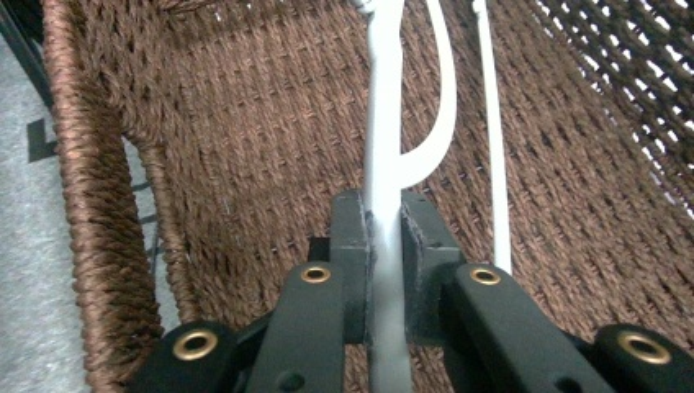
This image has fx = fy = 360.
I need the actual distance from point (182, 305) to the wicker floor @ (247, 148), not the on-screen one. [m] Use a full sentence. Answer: The Euclidean distance from point (182, 305) to the wicker floor @ (247, 148) measures 0.118 metres.
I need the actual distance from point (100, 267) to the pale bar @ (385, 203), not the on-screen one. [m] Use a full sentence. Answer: The Euclidean distance from point (100, 267) to the pale bar @ (385, 203) measures 0.072 metres.
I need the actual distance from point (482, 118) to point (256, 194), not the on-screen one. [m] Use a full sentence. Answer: The Euclidean distance from point (482, 118) to point (256, 194) measures 0.150 metres.
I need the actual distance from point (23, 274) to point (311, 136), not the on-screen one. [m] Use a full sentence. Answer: The Euclidean distance from point (23, 274) to point (311, 136) measures 0.946 metres.
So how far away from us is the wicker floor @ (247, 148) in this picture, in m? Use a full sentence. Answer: The camera sees the wicker floor @ (247, 148) at a depth of 0.221 metres.
